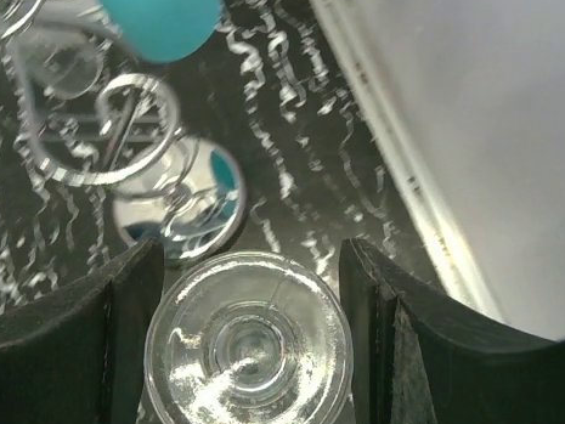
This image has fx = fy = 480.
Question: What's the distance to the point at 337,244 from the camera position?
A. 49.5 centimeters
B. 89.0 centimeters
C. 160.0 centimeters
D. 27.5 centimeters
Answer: A. 49.5 centimeters

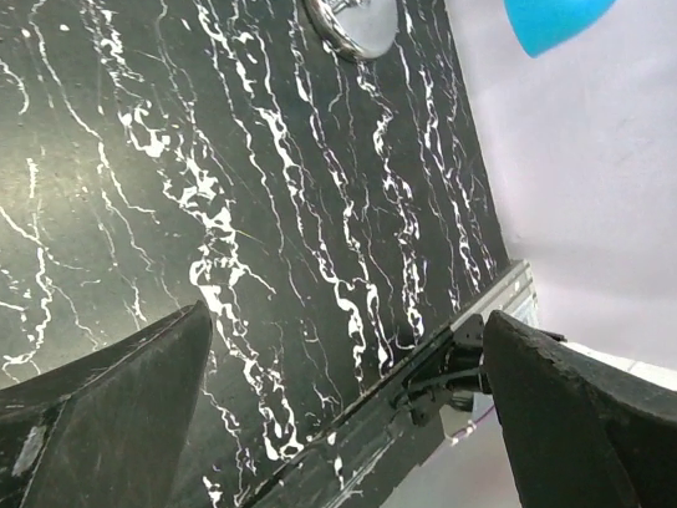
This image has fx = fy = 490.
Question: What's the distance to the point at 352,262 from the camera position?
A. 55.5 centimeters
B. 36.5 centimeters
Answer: A. 55.5 centimeters

